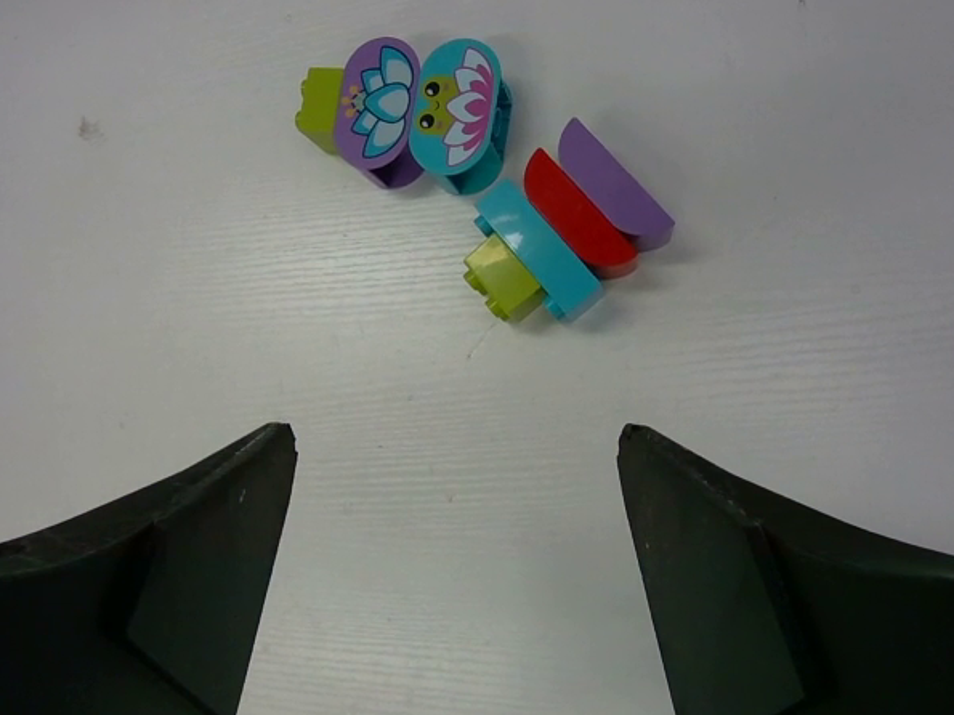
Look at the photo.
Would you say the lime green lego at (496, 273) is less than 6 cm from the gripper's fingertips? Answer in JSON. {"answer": false}
